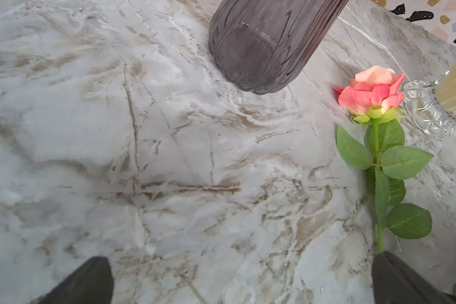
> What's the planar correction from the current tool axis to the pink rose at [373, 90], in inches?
right by 5.8 / down by 1.1
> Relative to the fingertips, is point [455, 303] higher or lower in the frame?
lower
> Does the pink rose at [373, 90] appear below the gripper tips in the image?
no
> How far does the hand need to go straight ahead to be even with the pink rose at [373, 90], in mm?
219
